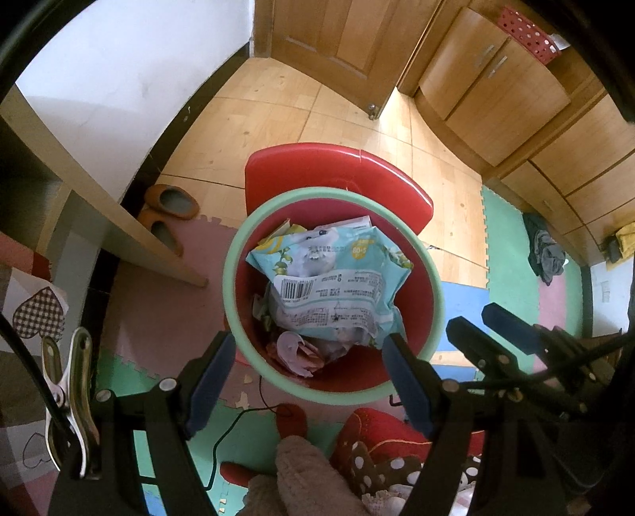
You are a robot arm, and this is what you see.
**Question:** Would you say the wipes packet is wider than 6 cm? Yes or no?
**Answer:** yes

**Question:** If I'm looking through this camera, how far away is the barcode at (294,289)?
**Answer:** 27.2 cm from the camera.

